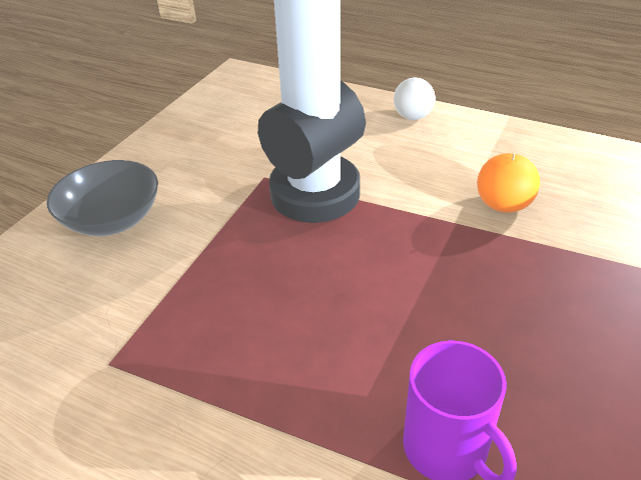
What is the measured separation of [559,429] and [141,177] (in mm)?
618

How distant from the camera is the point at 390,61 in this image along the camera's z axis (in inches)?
107.78

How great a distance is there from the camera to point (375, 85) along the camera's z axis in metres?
2.582

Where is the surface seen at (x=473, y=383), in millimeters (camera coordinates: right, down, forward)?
(140, 132, 576)

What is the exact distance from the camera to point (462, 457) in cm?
53.5

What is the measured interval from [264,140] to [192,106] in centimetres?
33.5

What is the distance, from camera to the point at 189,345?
2.273 ft

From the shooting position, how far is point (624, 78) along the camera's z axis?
8.382 feet

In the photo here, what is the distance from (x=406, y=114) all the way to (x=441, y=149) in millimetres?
87

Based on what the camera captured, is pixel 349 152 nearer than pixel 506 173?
No

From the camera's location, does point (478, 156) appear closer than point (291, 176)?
No

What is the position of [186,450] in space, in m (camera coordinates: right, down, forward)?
(-0.128, 0.202, 0.600)

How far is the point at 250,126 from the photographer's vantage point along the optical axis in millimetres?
1031

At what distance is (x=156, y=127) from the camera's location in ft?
3.407

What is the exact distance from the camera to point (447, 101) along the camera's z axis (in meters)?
2.467

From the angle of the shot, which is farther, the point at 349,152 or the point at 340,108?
the point at 349,152

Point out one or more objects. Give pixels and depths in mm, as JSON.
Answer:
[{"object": "mug", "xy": [457, 392], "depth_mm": 597}, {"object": "ball", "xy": [414, 98], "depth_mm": 981}, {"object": "bowl", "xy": [103, 197], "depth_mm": 888}]

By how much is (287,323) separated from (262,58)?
90.10 inches
